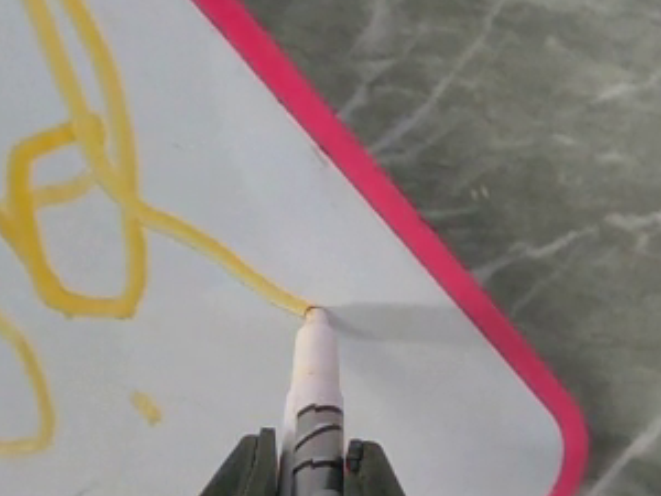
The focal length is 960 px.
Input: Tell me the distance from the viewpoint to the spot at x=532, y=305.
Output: 25 cm
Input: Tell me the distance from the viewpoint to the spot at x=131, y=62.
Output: 17 cm
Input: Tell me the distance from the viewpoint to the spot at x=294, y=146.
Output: 18 cm
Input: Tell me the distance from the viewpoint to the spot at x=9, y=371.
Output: 18 cm
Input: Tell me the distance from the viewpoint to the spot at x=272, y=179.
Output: 18 cm
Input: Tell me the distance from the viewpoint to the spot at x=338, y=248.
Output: 18 cm
